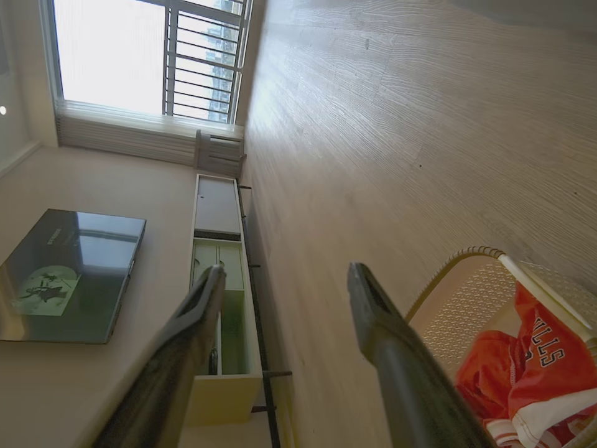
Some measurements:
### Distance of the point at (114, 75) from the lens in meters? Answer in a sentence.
The distance between the lens and the point at (114, 75) is 3.30 m.

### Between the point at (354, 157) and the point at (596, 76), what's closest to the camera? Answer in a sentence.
Of the point at (354, 157) and the point at (596, 76), nearest the camera position is the point at (596, 76).

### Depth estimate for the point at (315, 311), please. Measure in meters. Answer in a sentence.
Along the camera's viewing axis, the point at (315, 311) is 1.25 m out.

